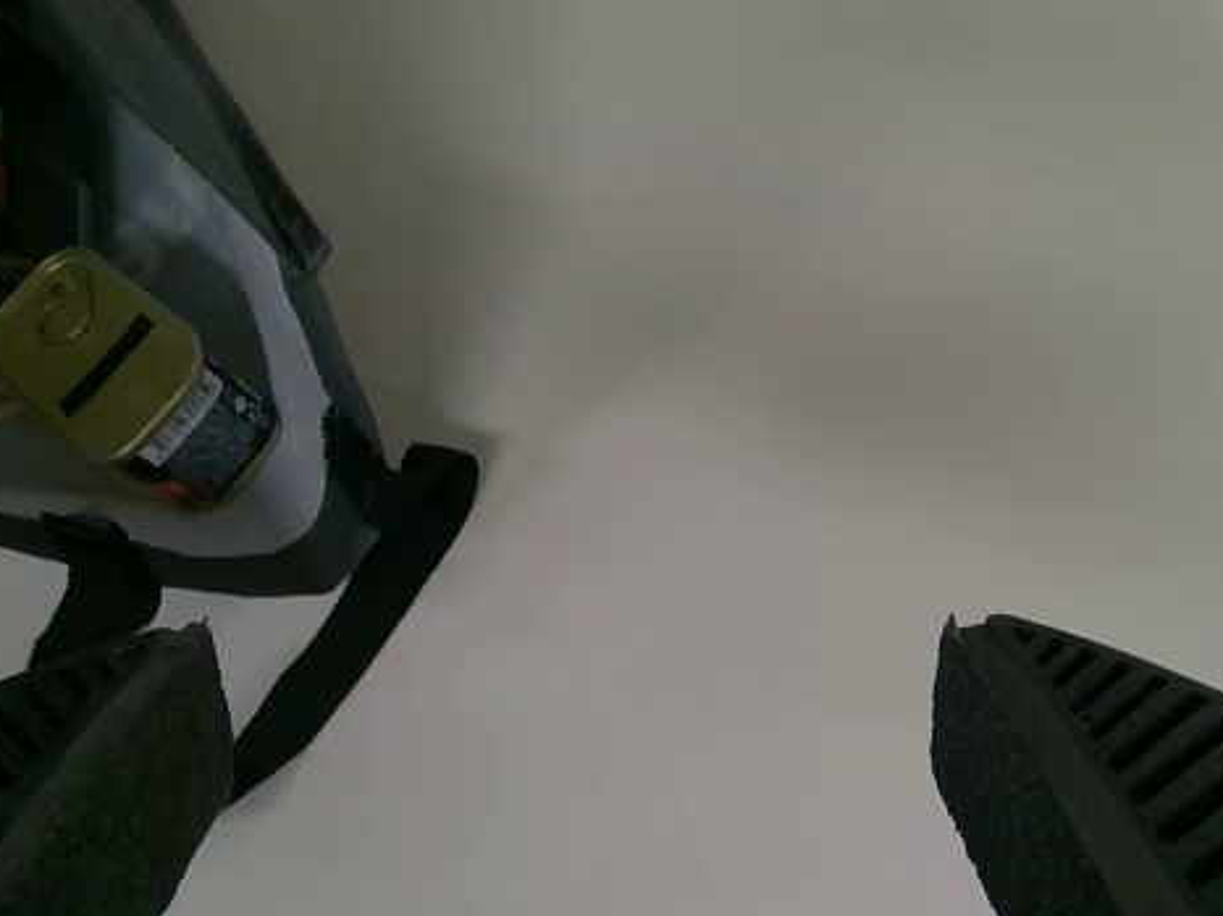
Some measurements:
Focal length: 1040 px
If a robot used the black strap at x=418, y=505's position as its estimate of where the can at x=119, y=376 is, which way would that estimate be off in the image, right or left? -> right
Would a person facing the camera see the can at x=119, y=376 to the left of the black strap at x=418, y=505? -> no
